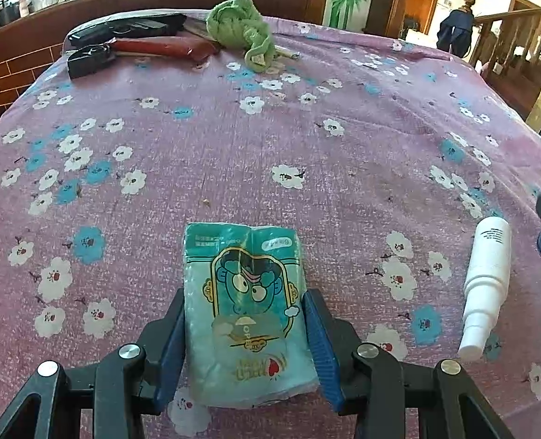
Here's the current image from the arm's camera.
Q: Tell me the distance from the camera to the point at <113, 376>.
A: 60 millimetres
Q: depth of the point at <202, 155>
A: 189 millimetres
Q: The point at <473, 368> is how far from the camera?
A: 113 millimetres
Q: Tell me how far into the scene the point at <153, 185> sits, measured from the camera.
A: 167 millimetres
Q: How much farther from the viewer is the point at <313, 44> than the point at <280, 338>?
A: 303 millimetres
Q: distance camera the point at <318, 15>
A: 621 millimetres
